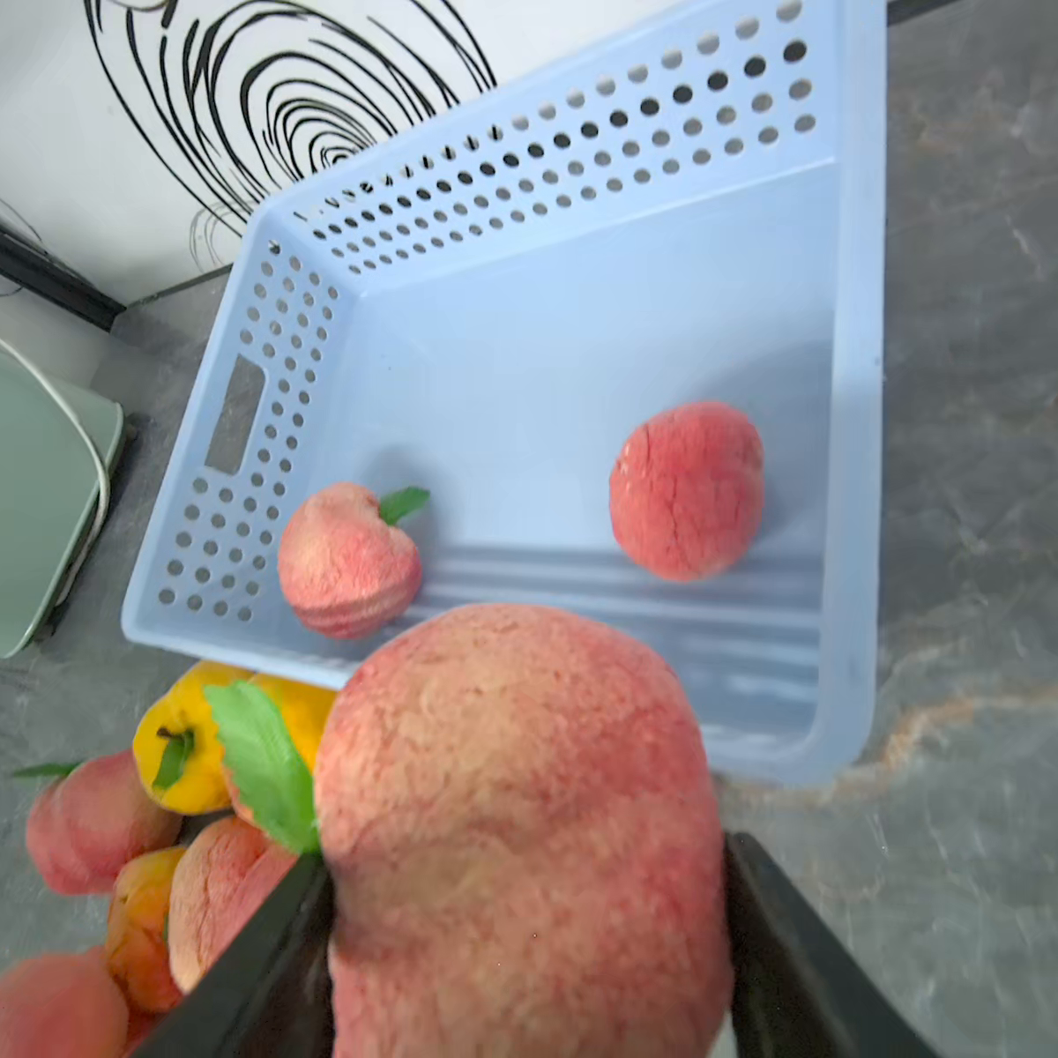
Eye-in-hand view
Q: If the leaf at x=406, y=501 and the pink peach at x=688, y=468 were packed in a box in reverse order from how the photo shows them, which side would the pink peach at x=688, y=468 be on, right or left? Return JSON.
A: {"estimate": "left"}
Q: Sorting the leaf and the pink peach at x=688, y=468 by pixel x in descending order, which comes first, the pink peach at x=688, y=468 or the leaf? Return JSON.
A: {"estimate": "the pink peach"}
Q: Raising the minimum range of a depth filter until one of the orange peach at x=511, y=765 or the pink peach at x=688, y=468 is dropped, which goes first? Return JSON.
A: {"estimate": "the orange peach"}
